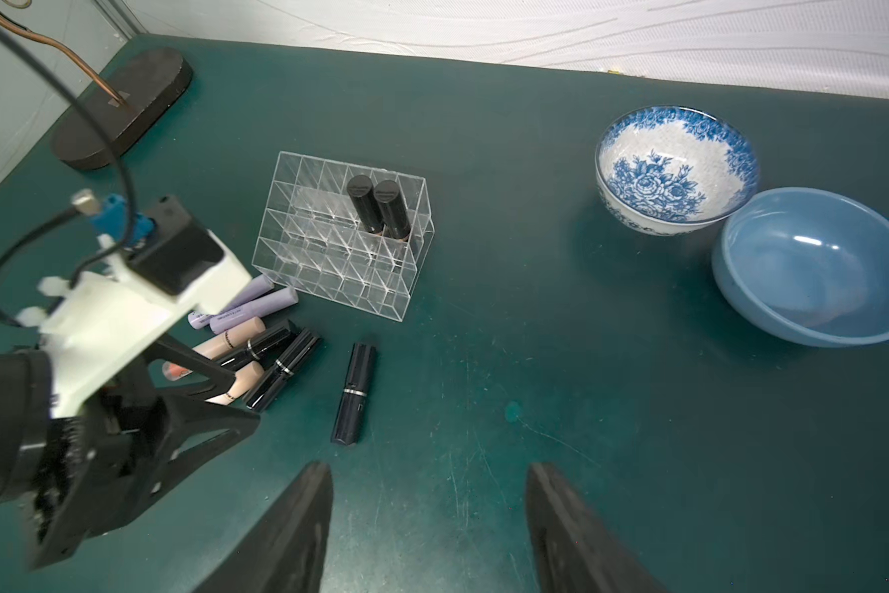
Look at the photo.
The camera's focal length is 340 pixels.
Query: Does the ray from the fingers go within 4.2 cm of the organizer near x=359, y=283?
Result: no
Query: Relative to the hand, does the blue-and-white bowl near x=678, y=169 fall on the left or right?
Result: right
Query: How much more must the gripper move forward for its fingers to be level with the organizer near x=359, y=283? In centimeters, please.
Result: about 24.0 cm
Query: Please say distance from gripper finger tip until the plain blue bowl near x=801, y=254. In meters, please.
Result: about 0.377 m
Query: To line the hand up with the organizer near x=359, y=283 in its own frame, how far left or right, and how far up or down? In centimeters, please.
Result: left 6.4 cm, down 5.4 cm
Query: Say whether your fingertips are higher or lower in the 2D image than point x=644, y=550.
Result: higher
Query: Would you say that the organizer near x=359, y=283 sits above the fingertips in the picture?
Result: yes
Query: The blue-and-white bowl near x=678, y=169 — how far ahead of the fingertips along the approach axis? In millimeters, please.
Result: about 268 mm
